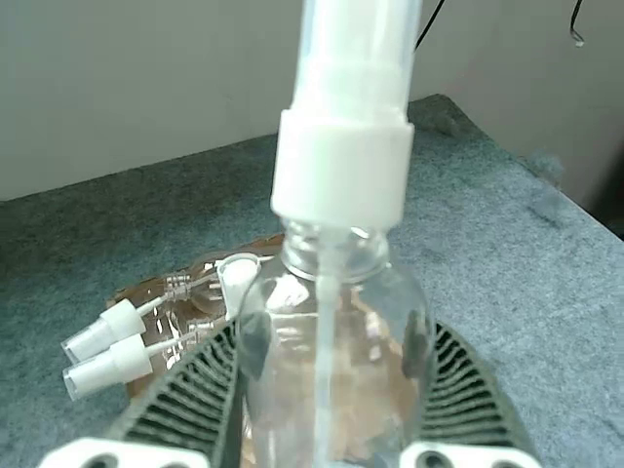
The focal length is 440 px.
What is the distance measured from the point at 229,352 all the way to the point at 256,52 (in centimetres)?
37.8

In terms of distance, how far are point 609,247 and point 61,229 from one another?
48.8 cm

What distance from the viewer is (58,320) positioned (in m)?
0.325

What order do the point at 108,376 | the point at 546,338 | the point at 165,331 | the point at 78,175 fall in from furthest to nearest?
1. the point at 78,175
2. the point at 546,338
3. the point at 165,331
4. the point at 108,376

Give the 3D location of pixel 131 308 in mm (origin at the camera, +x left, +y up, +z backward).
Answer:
(113, -44, -260)

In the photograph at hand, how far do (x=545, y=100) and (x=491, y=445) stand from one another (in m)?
0.734

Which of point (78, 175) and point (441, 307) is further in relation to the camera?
point (78, 175)

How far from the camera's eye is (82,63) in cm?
36.1

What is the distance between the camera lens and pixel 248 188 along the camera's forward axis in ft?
1.410

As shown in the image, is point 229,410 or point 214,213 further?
point 214,213

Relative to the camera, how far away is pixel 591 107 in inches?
30.26

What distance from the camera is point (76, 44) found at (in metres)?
0.349

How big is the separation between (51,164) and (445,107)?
432 millimetres

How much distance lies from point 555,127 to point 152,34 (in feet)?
2.190

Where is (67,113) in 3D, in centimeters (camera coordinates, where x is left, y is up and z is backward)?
(22.2, 10.5, -38.2)

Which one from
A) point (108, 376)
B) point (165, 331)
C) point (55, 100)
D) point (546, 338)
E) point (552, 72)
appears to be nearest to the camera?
point (108, 376)

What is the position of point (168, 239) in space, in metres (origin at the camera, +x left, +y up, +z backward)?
(0.135, -0.004, -0.383)

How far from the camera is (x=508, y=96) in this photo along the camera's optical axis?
2.107 feet

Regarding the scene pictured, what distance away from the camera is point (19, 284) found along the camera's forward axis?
34.5 cm

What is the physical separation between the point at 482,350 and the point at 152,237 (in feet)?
0.932

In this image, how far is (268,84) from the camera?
451 mm

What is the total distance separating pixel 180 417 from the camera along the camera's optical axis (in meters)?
0.085

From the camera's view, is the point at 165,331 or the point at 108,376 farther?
the point at 165,331
